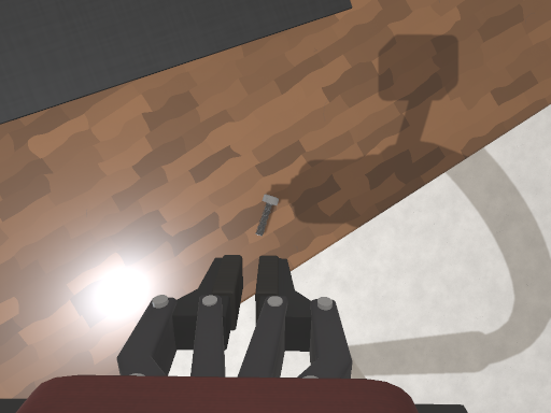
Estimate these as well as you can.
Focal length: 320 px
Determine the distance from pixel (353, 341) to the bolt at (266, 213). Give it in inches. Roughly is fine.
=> 34 in.
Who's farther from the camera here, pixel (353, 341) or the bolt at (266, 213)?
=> Pixel (353, 341).
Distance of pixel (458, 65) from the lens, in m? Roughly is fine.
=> 0.25 m.
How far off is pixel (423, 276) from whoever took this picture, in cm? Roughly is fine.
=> 99 cm.
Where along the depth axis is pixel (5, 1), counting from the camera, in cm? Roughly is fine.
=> 22 cm.
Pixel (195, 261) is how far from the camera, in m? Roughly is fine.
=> 0.24 m.
